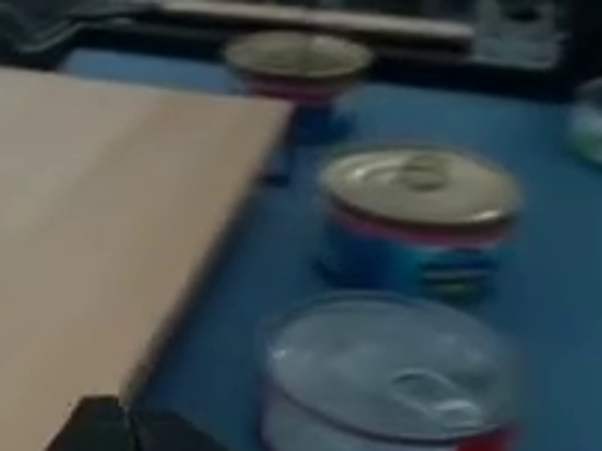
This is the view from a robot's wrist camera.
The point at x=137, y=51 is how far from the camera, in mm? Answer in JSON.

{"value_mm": 710}

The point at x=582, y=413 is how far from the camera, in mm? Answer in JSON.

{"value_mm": 369}

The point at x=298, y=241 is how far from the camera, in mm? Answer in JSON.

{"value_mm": 466}

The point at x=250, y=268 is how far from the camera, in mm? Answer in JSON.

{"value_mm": 440}

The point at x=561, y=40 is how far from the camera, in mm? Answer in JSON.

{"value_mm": 690}

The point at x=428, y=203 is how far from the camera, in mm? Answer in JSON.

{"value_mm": 425}

